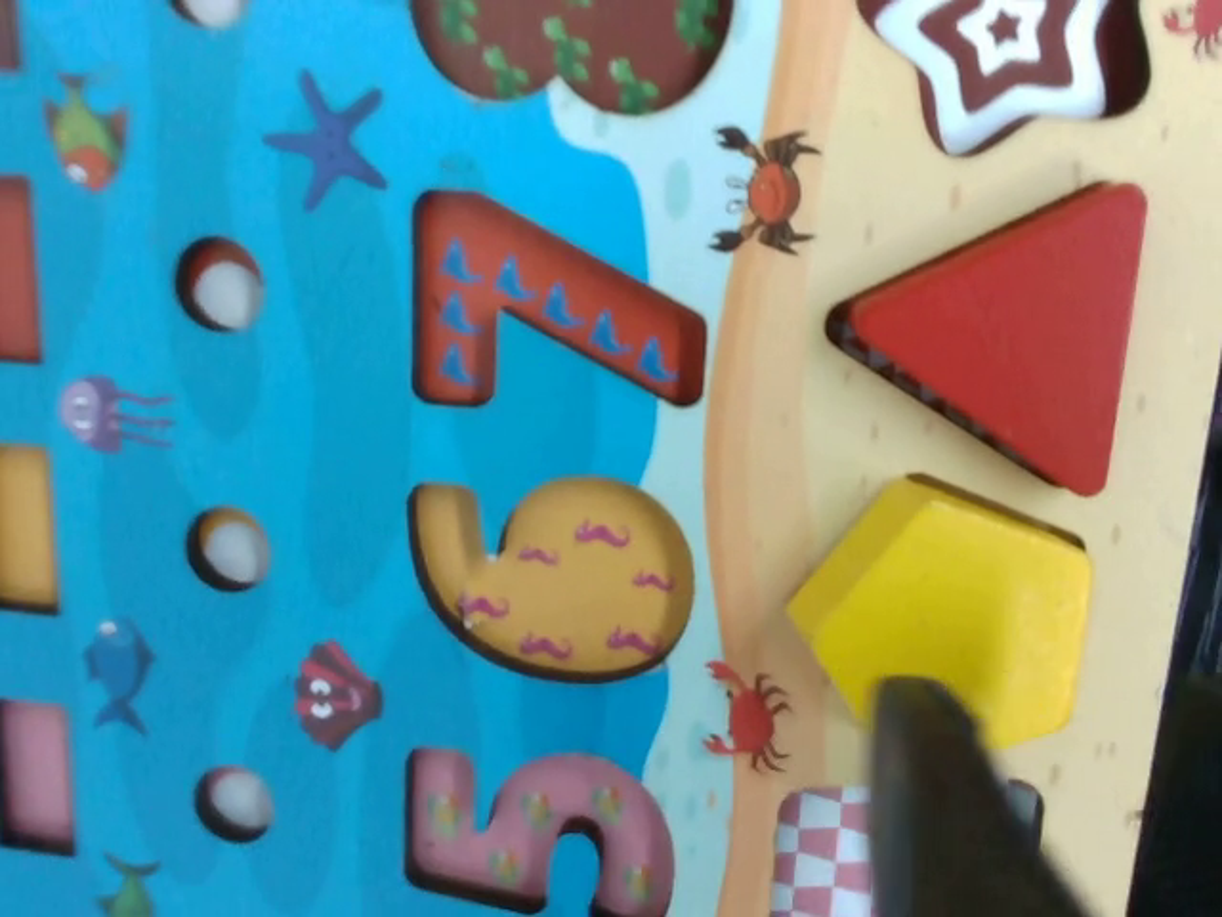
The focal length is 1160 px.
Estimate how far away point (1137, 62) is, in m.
0.133
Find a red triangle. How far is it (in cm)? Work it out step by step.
Pixel: (1012, 325)
Edge pixels: (852, 300), (1127, 343)
Size in pixels = sqrt((1127 - 852)^2 + (343 - 300)^2) = 278 px
True size: about 3.1 cm
Depth = focal length * true size / size in pixels = 1160 * 3.1 / 278 = 12.9 cm
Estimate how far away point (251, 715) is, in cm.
16.4
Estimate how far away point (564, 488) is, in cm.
15.3
